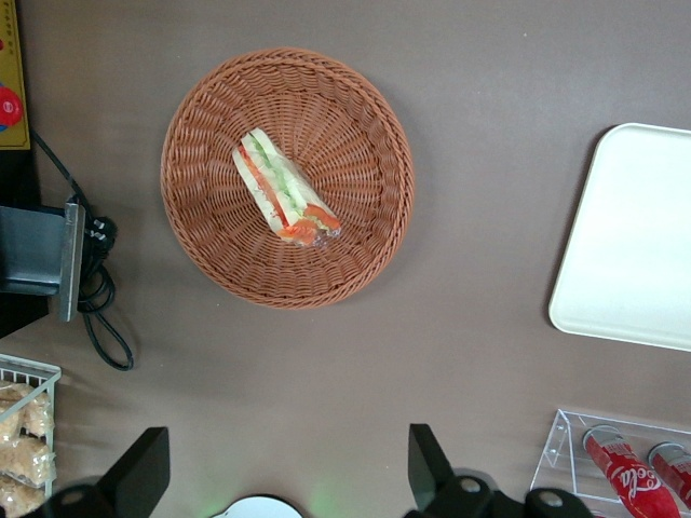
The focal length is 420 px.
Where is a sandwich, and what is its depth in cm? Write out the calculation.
Location: (286, 199)
Edge pixels: (260, 211), (301, 177)
Size in pixels = √((301 - 260)² + (211 - 177)²) = 53 px
Real size ≈ 5.5 cm
Depth = focal length × real size / size in pixels = 420 × 5.5 / 53 = 43.6 cm
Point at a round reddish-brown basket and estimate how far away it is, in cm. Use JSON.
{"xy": [216, 259], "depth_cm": 52.4}
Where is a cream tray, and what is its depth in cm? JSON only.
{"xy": [637, 248], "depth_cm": 51.8}
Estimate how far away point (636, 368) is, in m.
0.564
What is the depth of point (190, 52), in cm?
49.5
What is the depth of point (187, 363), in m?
0.616
